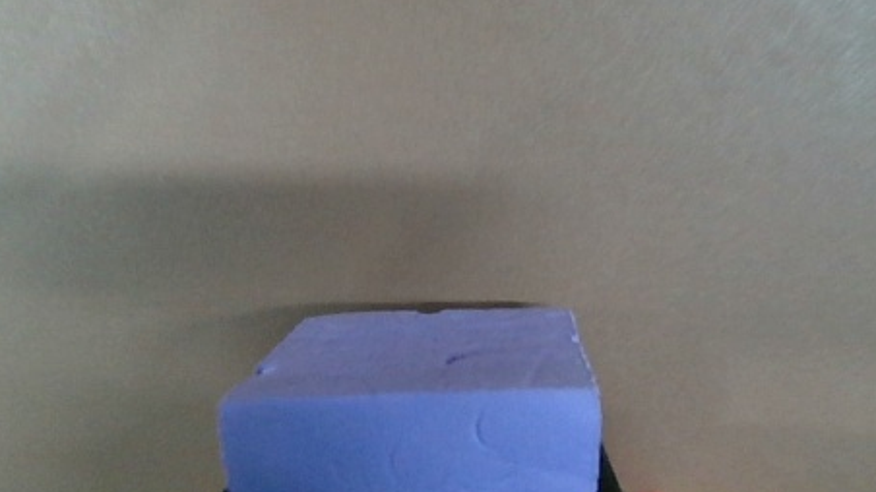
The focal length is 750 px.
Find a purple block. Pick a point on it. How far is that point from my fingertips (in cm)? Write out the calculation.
Where the fingertips would meet: at (433, 454), depth ≈ 16.4 cm
Purple block: at (411, 454), depth ≈ 11.4 cm
Ahead = object depth - fingertip depth = 11.4 - 16.4 = -5.0 cm
Right of the fingertips ≈ 0.0 cm
Down from the fingertips ≈ -1.8 cm
Total distance = √(ahead² + right² + down²) = √((-5.0)² + 0.0² + (-1.8)²) = 5.3 cm
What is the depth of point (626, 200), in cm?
18.7
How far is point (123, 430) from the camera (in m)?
0.20
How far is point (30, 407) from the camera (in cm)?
20.7
